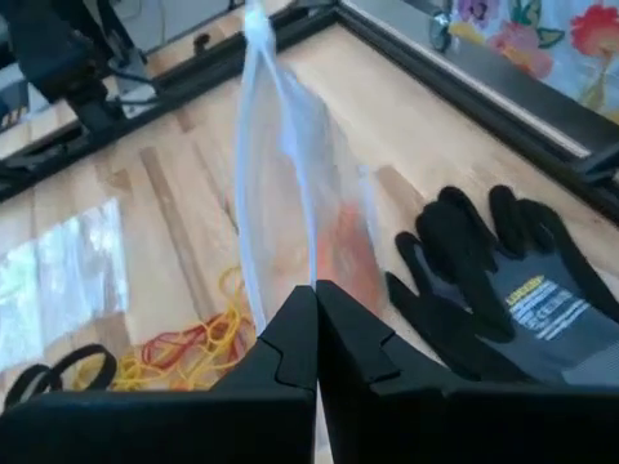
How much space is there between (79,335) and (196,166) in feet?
0.753

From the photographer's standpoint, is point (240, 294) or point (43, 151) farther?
point (43, 151)

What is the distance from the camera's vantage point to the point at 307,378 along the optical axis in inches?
2.38

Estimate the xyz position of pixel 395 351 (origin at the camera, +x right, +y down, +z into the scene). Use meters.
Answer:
(0.014, 0.019, 0.069)

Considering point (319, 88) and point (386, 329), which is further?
point (319, 88)

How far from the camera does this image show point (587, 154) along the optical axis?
1.213ft

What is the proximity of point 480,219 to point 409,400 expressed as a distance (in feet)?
1.051

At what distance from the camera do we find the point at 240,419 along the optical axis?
3.4 centimetres

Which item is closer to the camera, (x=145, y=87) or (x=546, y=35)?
(x=145, y=87)

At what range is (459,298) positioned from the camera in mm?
330

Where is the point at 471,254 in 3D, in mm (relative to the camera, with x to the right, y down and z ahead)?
(124, 17, 335)

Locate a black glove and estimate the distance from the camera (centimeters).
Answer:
(521, 303), 31.5 centimeters

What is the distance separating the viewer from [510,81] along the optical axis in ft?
4.798

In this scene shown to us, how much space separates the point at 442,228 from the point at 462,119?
0.162 m

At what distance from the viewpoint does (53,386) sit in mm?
364

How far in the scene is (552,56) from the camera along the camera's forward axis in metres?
1.266

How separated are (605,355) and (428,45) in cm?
173.9

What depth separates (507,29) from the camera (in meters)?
1.365
